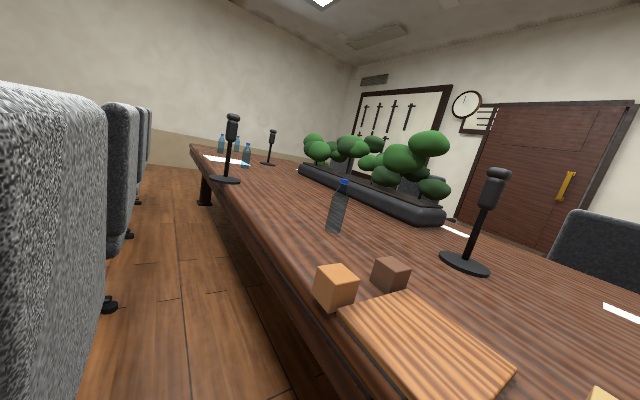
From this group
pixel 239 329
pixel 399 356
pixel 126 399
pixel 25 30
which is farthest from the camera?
pixel 25 30

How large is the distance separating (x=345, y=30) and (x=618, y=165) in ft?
15.09

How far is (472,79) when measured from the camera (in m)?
3.89

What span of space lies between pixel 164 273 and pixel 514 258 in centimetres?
211.7

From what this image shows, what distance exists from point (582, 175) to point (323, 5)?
439.2 centimetres

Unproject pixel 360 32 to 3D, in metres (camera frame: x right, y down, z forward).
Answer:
(0.799, -3.305, 4.509)

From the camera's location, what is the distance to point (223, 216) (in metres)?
2.81

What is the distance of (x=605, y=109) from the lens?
103.55 inches

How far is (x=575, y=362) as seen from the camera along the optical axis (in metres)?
0.49

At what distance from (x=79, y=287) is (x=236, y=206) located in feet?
2.27

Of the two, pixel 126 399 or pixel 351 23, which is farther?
pixel 351 23

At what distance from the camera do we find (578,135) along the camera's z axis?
277.7 centimetres

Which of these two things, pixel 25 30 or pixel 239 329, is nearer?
pixel 239 329

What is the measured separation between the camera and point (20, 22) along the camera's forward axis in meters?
3.27

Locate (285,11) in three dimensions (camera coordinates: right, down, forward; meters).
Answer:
(-0.662, -3.616, 4.384)

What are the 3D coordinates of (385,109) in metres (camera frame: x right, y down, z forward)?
(1.509, -2.085, 5.267)

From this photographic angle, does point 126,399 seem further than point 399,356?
Yes

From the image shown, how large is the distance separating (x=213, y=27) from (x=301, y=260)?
5583 millimetres

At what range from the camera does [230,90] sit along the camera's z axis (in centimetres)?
494.8

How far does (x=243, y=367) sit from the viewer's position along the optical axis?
107.9 centimetres

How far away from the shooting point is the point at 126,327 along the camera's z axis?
1.14 m

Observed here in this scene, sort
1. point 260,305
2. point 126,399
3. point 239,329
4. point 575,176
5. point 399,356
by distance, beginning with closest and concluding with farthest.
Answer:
1. point 399,356
2. point 126,399
3. point 239,329
4. point 260,305
5. point 575,176

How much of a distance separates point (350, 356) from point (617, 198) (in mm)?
3988
